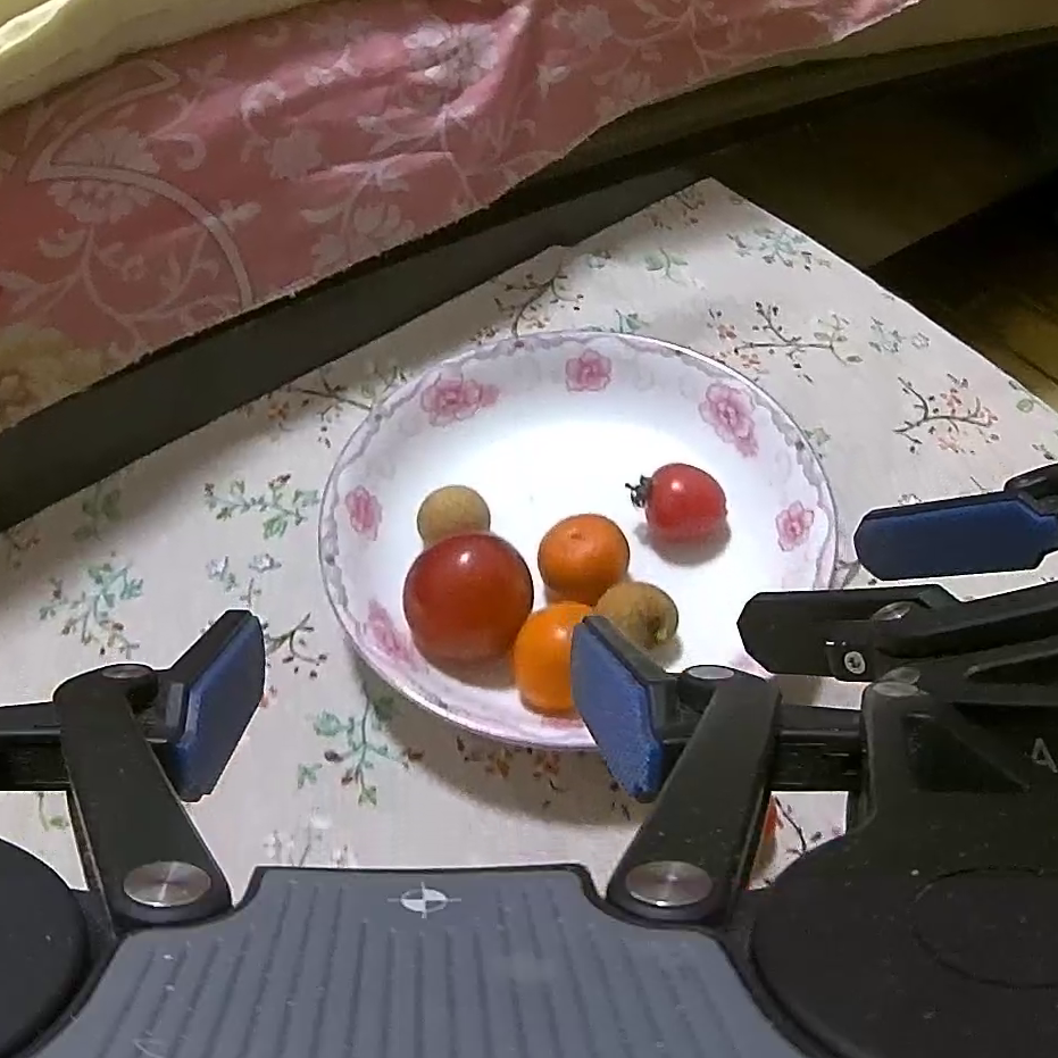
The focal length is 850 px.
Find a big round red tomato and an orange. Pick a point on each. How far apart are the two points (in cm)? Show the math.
Big round red tomato: at (466, 599), depth: about 25.7 cm
Orange: at (585, 548), depth: about 27.5 cm
Difference across the image: about 4.2 cm
Depth difference = 27.5 - 25.7 = 1.8 cm
Straight-line distance = sqrt(difference across the image^2 + depth difference^2) = sqrt(4.2^2 + 1.8^2) = 4.6 cm
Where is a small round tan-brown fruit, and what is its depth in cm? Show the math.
Location: (453, 511)
Edges: (416, 521), (486, 503)
Apparent size = sqrt((486 - 416)^2 + (521 - 503)^2) = 72 px
Actual size: about 2.5 cm
Distance from the camera = focal length * actual size / apparent size = 850 * 2.5 / 72 = 29.5 cm
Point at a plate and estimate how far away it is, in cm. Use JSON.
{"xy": [548, 424], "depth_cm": 34.3}
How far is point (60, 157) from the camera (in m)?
0.297
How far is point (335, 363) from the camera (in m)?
0.387
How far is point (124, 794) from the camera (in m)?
0.074
